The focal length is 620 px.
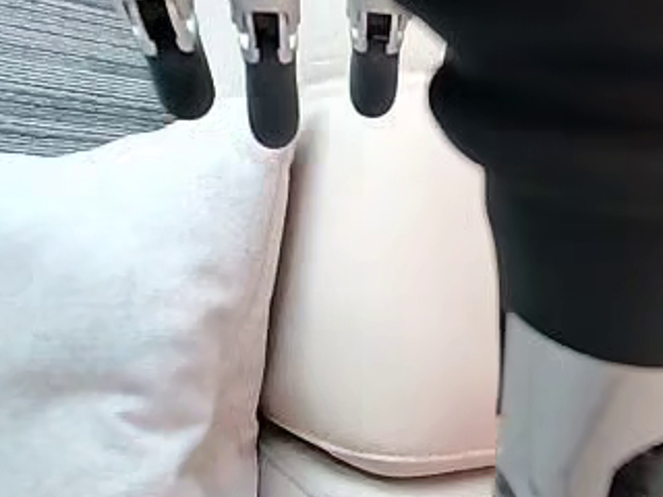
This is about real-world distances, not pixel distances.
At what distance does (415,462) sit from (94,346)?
6.92 inches

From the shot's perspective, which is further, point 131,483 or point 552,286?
point 131,483

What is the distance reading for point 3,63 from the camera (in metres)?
0.626

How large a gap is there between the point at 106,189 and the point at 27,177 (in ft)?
0.161

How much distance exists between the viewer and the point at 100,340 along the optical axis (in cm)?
30.7

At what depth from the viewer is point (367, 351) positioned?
0.335m

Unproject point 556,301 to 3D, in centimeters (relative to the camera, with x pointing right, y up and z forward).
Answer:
(2.3, -0.5, 6.3)

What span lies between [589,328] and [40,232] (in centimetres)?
31.0

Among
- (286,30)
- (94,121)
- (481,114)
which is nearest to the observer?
(481,114)

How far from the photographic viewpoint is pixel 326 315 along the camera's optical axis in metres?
0.346

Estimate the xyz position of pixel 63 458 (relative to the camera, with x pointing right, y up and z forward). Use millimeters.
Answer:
(-126, -99, 306)

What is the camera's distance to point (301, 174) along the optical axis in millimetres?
363

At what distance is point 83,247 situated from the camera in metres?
0.316

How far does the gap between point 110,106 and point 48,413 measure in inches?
17.19

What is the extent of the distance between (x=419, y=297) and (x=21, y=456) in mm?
208

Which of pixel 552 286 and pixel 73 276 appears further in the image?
pixel 73 276

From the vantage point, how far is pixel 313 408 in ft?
1.156

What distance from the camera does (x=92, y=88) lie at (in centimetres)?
66.2

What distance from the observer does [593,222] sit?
5.6 centimetres

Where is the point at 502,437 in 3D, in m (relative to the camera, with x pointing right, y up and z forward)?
(0.023, -0.025, 0.082)

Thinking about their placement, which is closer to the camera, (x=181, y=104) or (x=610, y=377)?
(x=610, y=377)

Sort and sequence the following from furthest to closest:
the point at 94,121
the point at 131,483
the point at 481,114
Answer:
the point at 94,121, the point at 131,483, the point at 481,114

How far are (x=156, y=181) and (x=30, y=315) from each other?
8.8 centimetres
